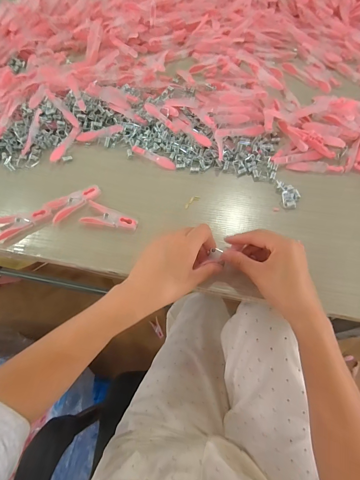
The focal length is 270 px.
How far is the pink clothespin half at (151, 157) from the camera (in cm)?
42.9
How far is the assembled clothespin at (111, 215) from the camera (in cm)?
38.3
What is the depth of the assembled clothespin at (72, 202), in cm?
39.9
